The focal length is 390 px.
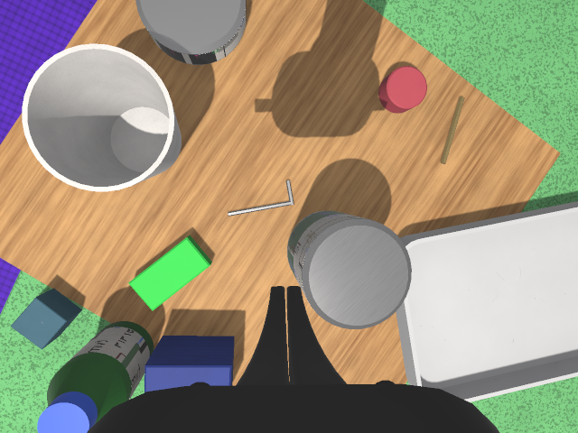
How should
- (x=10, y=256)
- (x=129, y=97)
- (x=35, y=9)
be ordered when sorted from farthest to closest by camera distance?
(x=35, y=9) → (x=10, y=256) → (x=129, y=97)

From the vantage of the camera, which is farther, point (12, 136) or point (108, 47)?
point (12, 136)

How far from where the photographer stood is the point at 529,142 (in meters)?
0.376

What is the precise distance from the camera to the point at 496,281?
1.242ft

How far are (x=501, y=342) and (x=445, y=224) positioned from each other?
13.1 centimetres

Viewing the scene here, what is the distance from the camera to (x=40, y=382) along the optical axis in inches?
13.61

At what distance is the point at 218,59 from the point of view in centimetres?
33.3

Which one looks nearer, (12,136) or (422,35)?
(12,136)

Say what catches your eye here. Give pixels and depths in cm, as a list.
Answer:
- can [349, 268]: 25.3 cm
- block [171, 272]: 33.2 cm
- bottle [97, 379]: 26.1 cm
- cylinder [403, 89]: 33.6 cm
- cube [46, 317]: 31.3 cm
- cup [100, 118]: 31.1 cm

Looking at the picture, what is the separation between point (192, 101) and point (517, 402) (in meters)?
0.428

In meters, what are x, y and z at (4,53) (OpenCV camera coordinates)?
(-0.863, -0.494, 1.187)

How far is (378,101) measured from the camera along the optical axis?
358 millimetres

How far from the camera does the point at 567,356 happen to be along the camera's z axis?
39.2 centimetres

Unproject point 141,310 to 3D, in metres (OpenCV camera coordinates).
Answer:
(-0.132, 0.084, 0.350)

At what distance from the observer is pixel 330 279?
0.252m

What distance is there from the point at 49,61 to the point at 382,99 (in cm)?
25.5

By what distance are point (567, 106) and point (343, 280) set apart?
0.993 feet

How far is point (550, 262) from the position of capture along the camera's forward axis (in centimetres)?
38.3
